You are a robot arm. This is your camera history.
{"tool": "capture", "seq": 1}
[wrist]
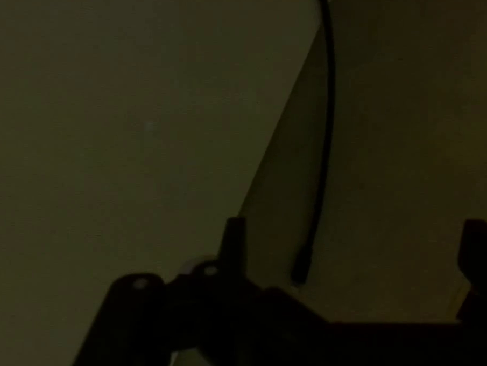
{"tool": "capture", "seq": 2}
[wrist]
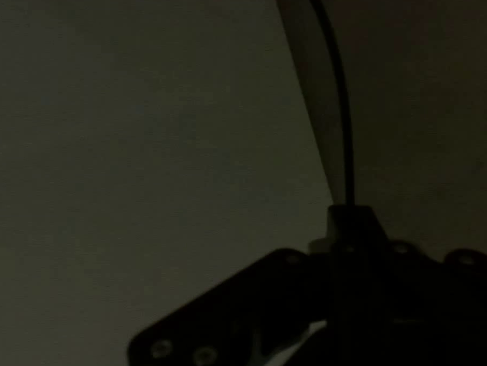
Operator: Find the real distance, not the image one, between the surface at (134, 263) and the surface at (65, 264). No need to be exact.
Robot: about 4 cm
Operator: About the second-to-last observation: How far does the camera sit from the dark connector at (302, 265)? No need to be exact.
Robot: about 22 cm
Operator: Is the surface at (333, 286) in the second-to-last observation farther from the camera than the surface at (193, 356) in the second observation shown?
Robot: yes
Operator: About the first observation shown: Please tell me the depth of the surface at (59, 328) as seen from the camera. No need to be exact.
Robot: about 21 cm
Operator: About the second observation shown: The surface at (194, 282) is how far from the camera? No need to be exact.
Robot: about 26 cm
